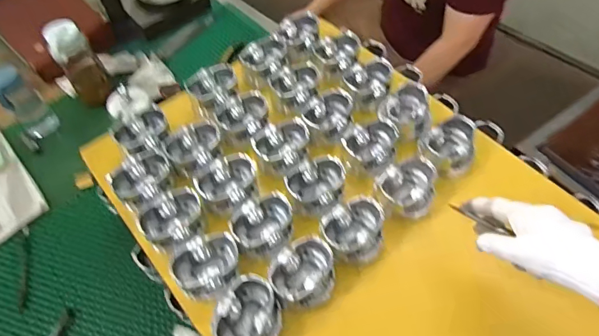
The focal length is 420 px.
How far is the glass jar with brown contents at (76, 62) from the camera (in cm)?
85.9
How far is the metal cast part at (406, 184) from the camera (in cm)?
58.8
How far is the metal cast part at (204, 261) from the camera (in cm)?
52.1
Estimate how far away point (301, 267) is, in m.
0.498
